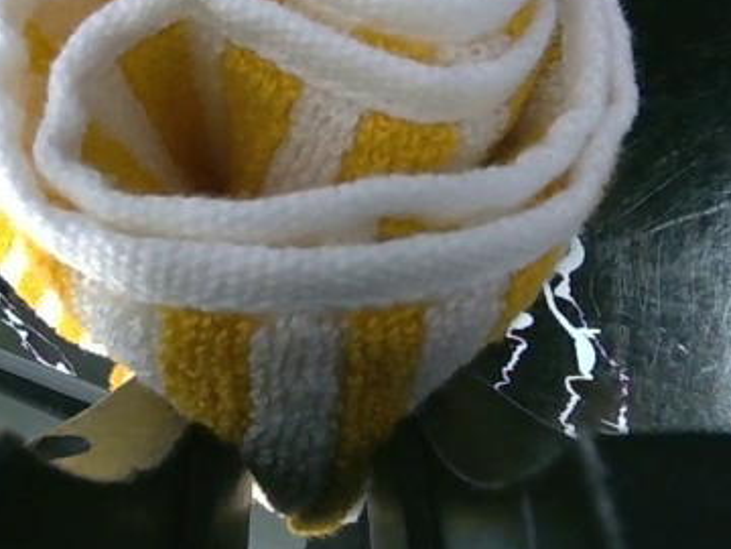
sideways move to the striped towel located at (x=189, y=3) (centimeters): left by 1
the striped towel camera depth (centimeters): 8
